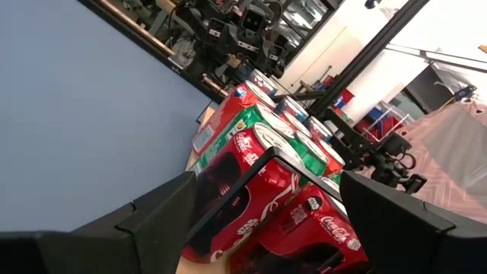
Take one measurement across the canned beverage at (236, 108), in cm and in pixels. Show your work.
Physical size ≈ 11.6 cm
Opposite edges: (195, 135), (263, 92)
Size in pixels = sqrt((263 - 195)^2 + (135 - 92)^2) = 80 px
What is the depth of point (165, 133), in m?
0.429
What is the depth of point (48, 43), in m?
0.405
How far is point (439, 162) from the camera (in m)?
2.007
